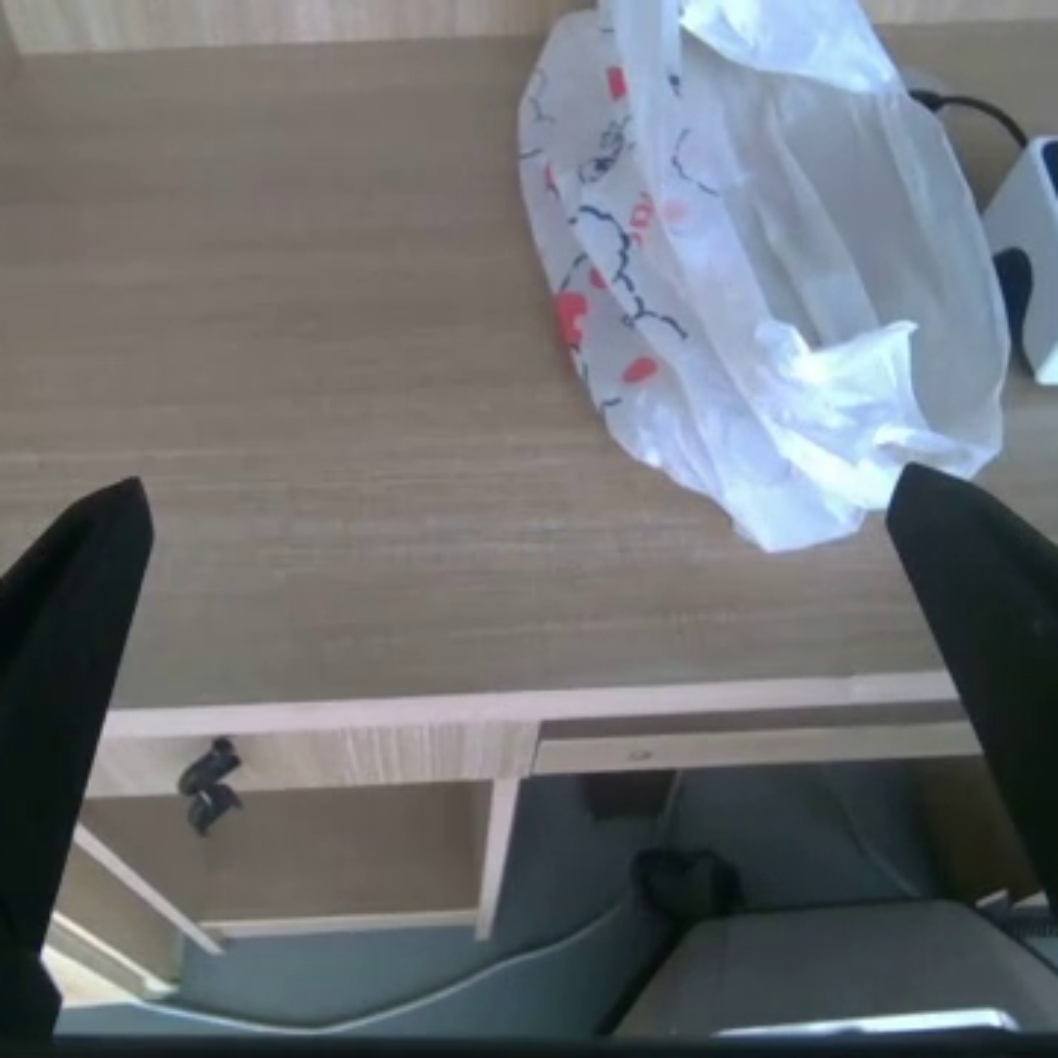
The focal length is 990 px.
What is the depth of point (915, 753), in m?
0.509
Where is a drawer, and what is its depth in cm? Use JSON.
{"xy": [430, 750], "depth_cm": 47.1}
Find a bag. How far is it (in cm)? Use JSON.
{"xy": [768, 324], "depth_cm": 31.8}
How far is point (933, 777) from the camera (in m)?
1.029
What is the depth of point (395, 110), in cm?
59.4
